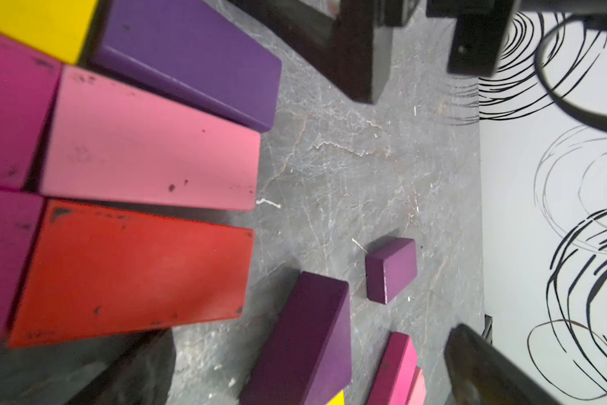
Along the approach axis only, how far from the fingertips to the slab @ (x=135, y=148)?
Around 1.0 centimeters
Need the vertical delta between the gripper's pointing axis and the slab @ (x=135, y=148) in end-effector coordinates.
5.8 centimeters up
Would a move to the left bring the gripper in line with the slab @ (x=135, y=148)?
Yes
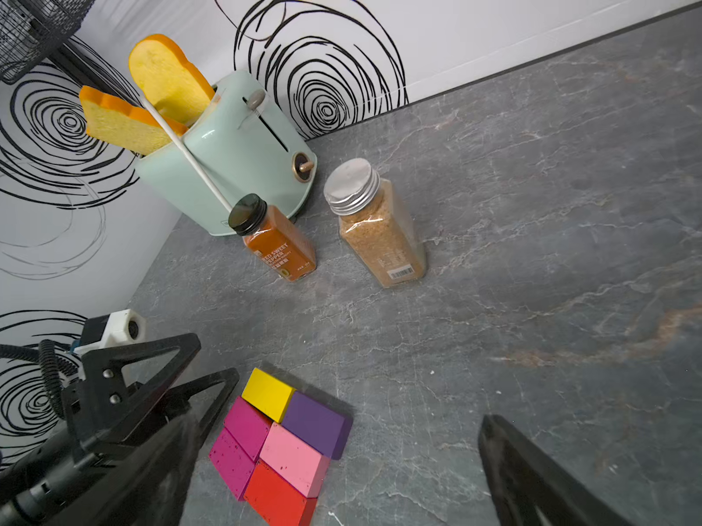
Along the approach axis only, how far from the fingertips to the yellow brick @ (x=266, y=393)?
Around 14.2 centimeters
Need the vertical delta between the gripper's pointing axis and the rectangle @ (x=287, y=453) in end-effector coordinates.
15.6 centimeters down
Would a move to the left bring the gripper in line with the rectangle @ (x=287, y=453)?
Yes
